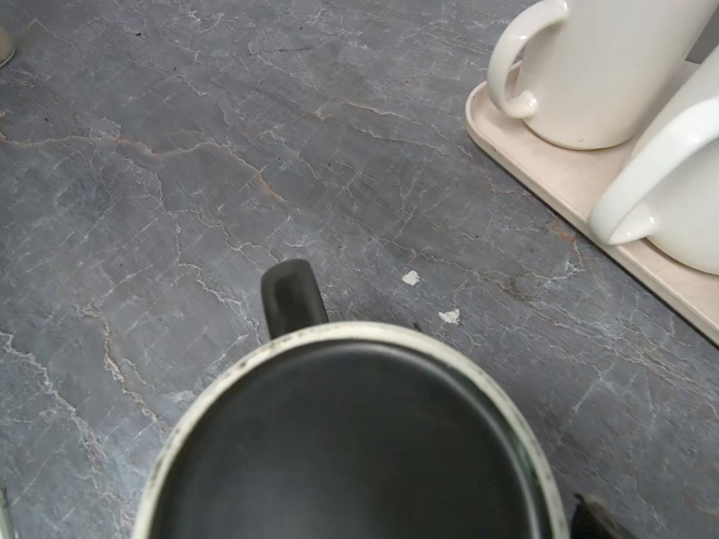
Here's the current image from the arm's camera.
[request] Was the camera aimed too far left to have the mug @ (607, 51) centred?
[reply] yes
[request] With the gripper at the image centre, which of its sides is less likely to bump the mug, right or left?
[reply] left
